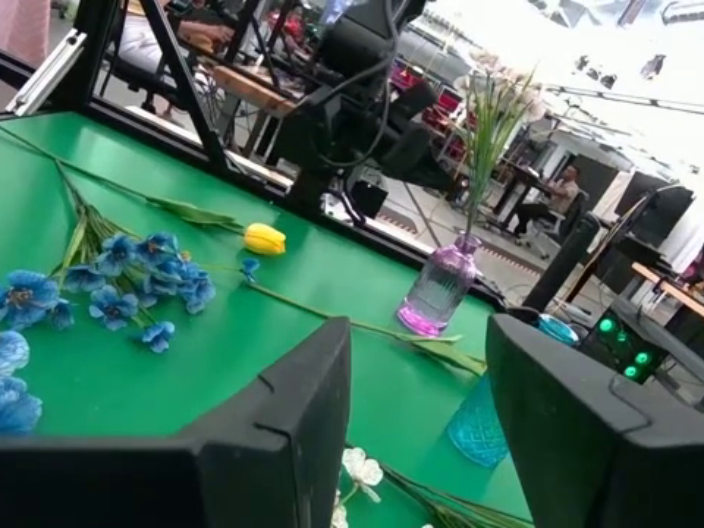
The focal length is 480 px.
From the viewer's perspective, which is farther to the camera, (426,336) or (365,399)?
(426,336)

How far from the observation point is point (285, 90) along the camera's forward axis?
87.65 inches

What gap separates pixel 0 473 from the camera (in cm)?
3.6

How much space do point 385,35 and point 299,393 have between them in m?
0.53

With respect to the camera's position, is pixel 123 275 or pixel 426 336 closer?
pixel 123 275

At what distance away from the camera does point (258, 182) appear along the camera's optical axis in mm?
747

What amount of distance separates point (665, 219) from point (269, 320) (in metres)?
4.29

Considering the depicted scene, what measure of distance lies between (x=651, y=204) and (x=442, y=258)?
3.99 meters

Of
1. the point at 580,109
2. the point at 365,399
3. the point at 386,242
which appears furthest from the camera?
the point at 580,109

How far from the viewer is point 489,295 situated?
2.685ft

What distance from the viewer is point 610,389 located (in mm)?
68

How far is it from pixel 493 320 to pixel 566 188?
545.1 cm

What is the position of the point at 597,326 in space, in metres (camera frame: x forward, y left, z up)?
(3.567, -1.878, -0.476)

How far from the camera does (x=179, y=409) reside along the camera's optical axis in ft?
1.00

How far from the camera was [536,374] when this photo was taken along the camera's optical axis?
0.08 metres

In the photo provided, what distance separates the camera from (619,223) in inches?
149.76

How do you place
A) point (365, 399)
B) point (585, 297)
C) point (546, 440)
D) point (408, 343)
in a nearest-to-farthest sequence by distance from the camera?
point (546, 440), point (365, 399), point (408, 343), point (585, 297)

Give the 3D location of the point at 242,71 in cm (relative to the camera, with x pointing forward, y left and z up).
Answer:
(229.9, 52.6, 93.3)

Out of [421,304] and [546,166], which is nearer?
[421,304]

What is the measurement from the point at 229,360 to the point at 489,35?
5.59 m

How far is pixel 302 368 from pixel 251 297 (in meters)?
0.41

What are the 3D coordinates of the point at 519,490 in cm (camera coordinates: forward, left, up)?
(39.3, -14.1, -19.0)

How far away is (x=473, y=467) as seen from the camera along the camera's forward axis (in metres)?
0.40
